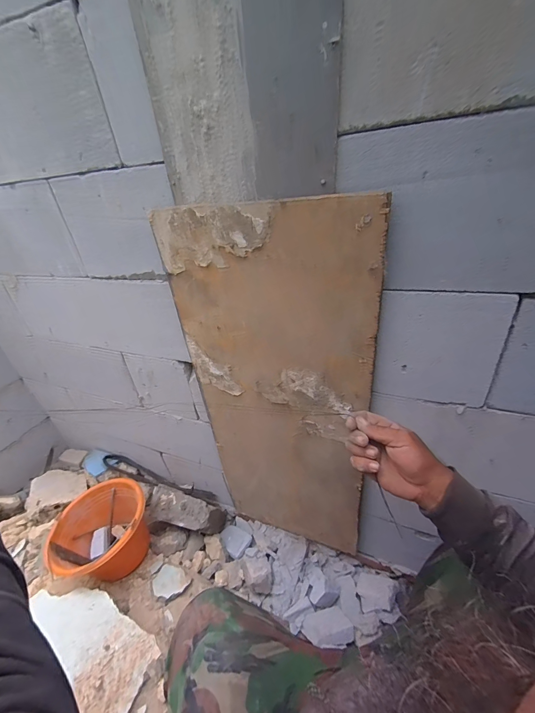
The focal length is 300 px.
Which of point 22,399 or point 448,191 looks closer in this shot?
point 448,191

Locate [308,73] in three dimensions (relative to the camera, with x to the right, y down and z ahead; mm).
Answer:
(48, -328, 353)

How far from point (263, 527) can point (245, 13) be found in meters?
1.153

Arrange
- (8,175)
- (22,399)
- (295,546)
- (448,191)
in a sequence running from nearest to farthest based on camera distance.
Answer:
(448,191) < (8,175) < (295,546) < (22,399)

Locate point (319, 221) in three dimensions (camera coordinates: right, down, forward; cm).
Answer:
(7.2, -18.9, 42.5)

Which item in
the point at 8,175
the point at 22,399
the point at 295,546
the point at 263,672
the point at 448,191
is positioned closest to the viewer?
the point at 448,191

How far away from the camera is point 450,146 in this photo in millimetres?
344

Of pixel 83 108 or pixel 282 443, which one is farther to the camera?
pixel 282 443

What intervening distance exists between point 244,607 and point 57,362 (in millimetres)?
883

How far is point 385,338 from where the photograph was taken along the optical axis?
507 millimetres

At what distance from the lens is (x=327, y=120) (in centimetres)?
37.3

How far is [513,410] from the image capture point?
49.1 cm

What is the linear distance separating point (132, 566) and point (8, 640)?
746 millimetres

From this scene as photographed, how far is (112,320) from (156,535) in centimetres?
69.1

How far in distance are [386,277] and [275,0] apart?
34.1 centimetres

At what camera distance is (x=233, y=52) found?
370mm

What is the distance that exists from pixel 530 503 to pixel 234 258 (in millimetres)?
706

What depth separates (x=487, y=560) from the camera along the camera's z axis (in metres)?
0.369

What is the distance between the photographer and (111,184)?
0.550 meters

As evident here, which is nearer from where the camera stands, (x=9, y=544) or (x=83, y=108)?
(x=83, y=108)

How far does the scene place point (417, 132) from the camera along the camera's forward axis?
1.148 ft

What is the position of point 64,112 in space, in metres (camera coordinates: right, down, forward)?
(-0.335, -0.403, 0.503)

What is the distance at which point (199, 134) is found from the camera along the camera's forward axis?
17.28 inches
